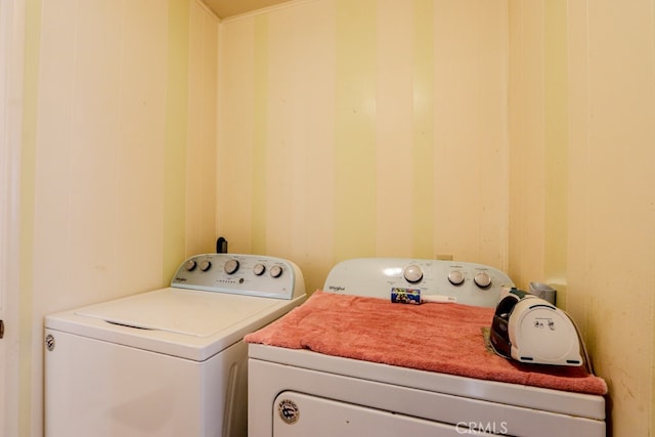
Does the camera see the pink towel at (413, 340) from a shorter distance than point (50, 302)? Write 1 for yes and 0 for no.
1
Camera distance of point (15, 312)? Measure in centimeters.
Around 83.9 cm.
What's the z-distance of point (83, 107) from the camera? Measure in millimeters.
I'd say 977 mm.
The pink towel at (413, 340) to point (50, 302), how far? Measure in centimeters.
Somewhere around 88.2 cm.
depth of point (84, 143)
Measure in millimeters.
983 mm, roughly.
